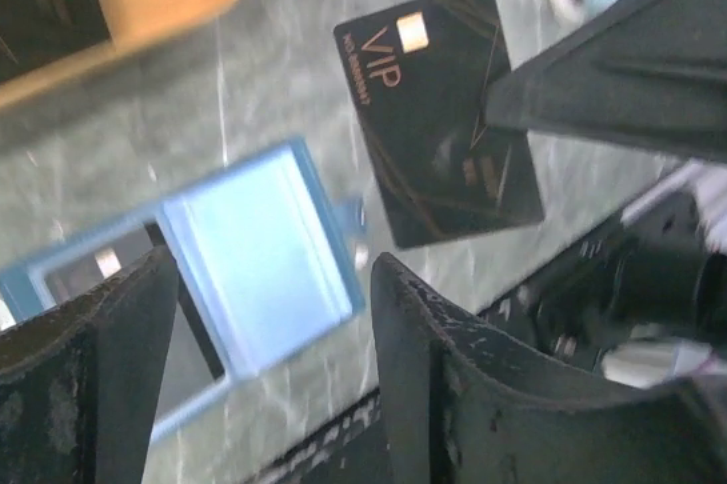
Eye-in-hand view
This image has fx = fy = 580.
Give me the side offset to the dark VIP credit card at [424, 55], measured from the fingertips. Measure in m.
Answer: About 0.048 meters to the right.
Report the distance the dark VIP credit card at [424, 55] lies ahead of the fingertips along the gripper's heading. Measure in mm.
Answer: 77 millimeters ahead.
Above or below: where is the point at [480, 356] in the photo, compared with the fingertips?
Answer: The point at [480, 356] appears below the fingertips in the photo.
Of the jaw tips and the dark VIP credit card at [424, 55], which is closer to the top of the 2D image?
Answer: The dark VIP credit card at [424, 55] is nearer the top of the 2D image than the jaw tips.
